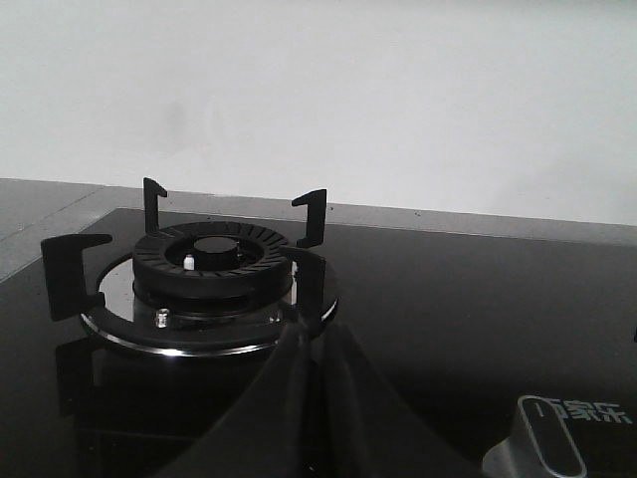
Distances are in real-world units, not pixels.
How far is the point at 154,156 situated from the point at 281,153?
153 millimetres

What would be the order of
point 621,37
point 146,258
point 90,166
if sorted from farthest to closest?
point 90,166
point 621,37
point 146,258

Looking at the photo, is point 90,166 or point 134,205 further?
point 90,166

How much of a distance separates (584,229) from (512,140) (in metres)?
0.131

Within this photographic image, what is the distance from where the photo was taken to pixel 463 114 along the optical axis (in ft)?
1.859

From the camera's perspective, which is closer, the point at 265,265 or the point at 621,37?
the point at 265,265

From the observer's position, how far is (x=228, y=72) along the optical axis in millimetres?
557

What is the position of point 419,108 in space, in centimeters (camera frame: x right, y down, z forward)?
(11.5, -12.8, 56.5)

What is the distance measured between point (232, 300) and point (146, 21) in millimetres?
381

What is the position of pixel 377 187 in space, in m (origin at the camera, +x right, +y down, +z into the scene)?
(0.071, -0.038, 0.597)

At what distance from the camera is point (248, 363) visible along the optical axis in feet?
0.908

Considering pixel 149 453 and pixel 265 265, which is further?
pixel 265 265

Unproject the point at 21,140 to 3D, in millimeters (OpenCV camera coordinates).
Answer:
(-356, -94, 593)

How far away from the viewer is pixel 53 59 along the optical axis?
55.7 cm

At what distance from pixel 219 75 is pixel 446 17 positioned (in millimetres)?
257

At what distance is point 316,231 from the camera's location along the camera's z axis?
414 millimetres

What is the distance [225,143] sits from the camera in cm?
58.5

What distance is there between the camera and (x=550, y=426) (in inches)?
7.44

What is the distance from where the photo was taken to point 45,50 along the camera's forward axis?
1.819 ft

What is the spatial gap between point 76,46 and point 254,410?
1.935 ft

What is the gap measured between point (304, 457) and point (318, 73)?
0.501 meters

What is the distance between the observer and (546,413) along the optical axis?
0.196 m

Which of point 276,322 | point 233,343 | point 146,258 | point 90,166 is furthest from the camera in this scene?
point 90,166
